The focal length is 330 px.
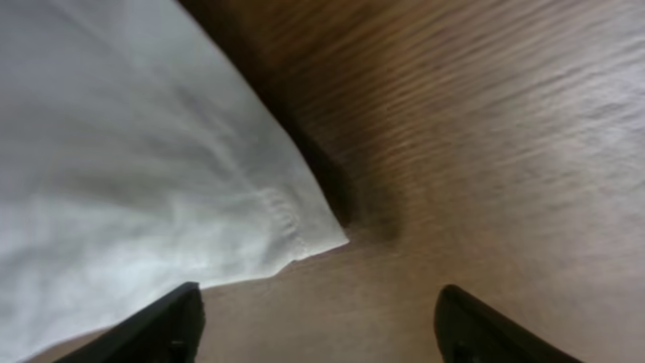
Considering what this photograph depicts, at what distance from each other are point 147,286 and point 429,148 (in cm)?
13.6

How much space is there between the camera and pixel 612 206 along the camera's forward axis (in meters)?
0.092

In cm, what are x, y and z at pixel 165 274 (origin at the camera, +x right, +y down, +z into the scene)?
(-6.7, 4.1, 14.1)

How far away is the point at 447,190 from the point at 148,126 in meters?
0.093

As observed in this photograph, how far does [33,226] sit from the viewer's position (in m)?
0.138

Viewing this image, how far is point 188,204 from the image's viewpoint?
0.384ft

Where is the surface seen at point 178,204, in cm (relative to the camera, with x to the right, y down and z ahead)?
(-5.1, 0.9, 11.8)

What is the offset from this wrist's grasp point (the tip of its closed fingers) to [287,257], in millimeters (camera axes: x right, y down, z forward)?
(-12, -6, 26)

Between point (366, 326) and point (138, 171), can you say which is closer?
point (138, 171)

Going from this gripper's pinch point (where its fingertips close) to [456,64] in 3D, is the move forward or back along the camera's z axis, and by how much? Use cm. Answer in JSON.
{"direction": "back", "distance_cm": 1.8}

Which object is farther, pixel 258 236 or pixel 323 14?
pixel 258 236

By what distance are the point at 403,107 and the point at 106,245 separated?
13.3 cm

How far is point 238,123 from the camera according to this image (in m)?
0.095

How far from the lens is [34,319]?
182 mm

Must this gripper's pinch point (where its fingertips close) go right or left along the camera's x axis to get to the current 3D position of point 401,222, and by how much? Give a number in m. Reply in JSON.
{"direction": "right", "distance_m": 0.027}

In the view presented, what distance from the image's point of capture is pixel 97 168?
0.114 m

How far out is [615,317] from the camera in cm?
11.8

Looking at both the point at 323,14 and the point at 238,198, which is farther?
the point at 238,198

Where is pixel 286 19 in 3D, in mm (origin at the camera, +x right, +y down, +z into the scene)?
(-8, -38, 77)

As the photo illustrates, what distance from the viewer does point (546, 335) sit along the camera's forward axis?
13.0 cm

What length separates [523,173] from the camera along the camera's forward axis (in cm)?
9.1

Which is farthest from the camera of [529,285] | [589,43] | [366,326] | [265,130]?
[366,326]

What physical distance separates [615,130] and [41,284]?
23.8 cm

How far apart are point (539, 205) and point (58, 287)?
21.2 cm

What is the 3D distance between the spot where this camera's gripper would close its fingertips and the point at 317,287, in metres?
0.041

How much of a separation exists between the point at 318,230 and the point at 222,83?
0.057 meters

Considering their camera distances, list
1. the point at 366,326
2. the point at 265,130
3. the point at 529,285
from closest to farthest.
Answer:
the point at 265,130
the point at 529,285
the point at 366,326
